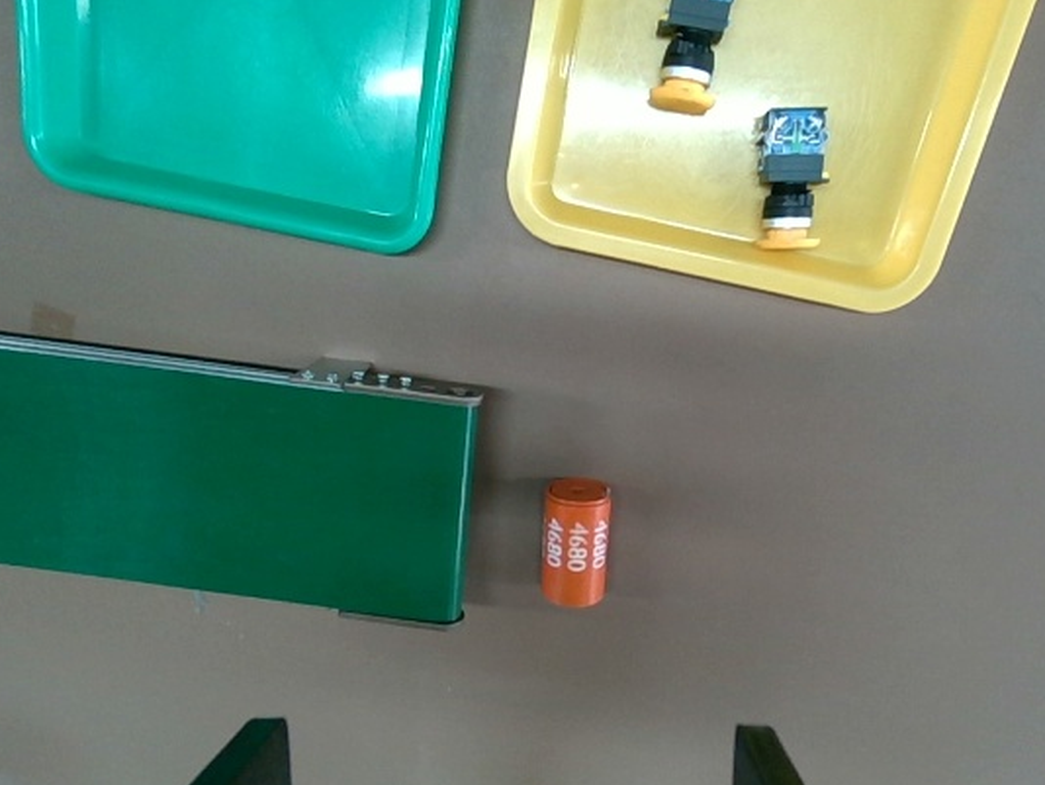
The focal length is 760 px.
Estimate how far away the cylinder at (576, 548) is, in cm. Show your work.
Real span ≈ 8.9 cm
Edge pixels: (576, 478), (576, 607)
Span in pixels = 607 − 478 = 129 px
Distance from the camera = focal length × real span ÷ span in pixels = 760 × 8.9 ÷ 129 = 52.4 cm
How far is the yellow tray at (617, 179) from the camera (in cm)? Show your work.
Real span ≈ 27.2 cm
Edge pixels: (511, 153), (979, 153)
Span in pixels = 979 − 511 = 468 px
Distance from the camera = focal length × real span ÷ span in pixels = 760 × 27.2 ÷ 468 = 44.2 cm
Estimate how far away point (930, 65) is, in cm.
43.9
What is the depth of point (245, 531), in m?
0.484
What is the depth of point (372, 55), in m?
0.452
